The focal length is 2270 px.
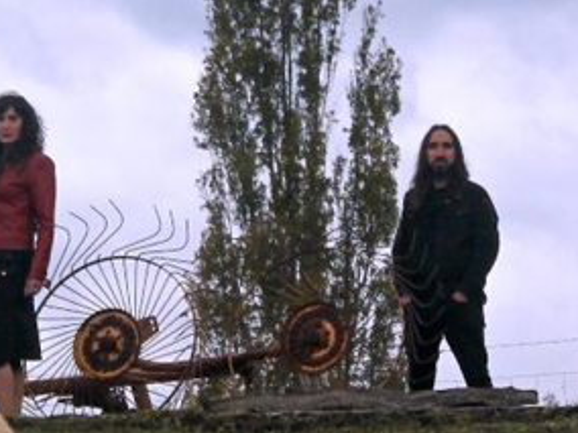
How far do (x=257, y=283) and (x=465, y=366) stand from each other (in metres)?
3.05

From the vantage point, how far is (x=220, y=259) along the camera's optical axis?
34670 millimetres

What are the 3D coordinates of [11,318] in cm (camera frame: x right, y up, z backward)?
(-212, -78, -1730)

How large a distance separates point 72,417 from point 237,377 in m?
1.98

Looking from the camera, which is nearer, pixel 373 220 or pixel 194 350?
pixel 194 350

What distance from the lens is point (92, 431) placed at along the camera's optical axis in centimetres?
1872

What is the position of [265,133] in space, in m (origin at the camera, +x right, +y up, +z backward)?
(-0.39, 1.39, -38.09)

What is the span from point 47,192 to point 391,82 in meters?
21.7

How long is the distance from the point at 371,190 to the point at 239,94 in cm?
293

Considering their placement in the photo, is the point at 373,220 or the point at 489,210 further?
the point at 373,220

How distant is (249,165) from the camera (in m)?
37.4

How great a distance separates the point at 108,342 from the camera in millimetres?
19132

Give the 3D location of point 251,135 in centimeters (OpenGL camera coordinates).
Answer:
(-63, 136, -3814)

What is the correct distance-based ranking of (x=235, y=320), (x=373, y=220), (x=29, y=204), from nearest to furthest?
(x=29, y=204) < (x=235, y=320) < (x=373, y=220)

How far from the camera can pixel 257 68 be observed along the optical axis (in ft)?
126

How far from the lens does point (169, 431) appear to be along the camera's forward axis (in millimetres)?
19355

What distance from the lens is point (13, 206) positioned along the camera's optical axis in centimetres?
1724

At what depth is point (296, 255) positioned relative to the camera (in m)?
20.5

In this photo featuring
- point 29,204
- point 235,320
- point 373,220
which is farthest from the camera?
point 373,220

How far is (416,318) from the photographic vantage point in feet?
64.3

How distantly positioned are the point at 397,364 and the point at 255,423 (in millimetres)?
2906

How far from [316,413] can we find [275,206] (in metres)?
17.5
